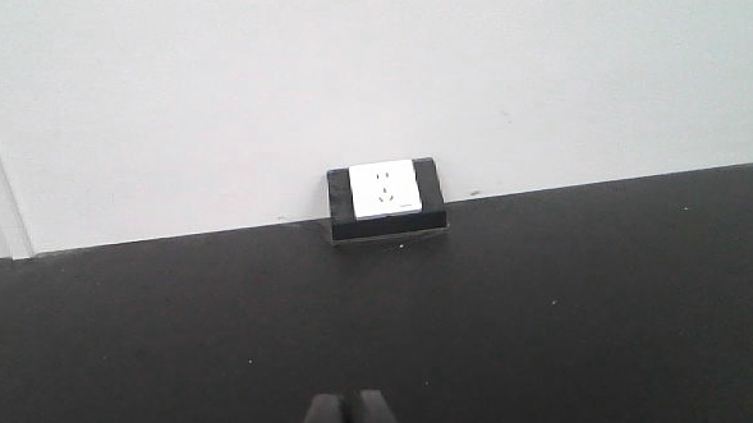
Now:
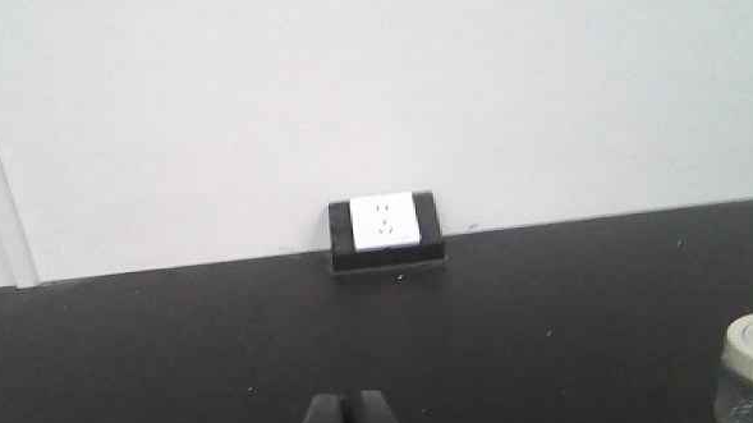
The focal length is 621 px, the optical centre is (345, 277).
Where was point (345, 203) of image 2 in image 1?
[345, 171]
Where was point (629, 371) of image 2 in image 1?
[635, 343]
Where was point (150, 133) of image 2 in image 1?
[141, 99]
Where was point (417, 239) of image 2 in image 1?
[418, 207]
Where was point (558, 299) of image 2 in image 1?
[562, 269]
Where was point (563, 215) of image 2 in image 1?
[568, 181]
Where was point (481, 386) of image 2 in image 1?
[484, 360]
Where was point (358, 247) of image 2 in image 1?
[358, 215]
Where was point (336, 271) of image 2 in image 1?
[336, 240]
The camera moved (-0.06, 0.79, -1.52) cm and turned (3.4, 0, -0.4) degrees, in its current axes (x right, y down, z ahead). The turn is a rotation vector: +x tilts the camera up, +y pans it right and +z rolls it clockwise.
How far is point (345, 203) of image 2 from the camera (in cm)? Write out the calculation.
In image 1: (345, 171)
Lens distortion: small
Without the rotation = (345, 171) rotated by (-3.4, 0, 0.4) degrees = (346, 209)
Parallax in y = 209 - 203 = 6 px, too small to triangulate
Depth ≈ 85.1 cm
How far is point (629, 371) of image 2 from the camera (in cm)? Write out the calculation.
In image 1: (635, 343)
Lens distortion: small
Without the rotation = (635, 343) rotated by (-3.4, 0, 0.4) degrees = (637, 383)
Parallax in y = 383 - 371 = 12 px
Pixels from centre = 383 - 277 = 106 px
Depth = (focal length * move down - pixels from centre * move ahead) / parallax = (621 * 0.79 - 106 * (-1.52)) / 12 = (490.59 - (-161.12)) / 12 = 651.71 / 12 = 54.3 cm
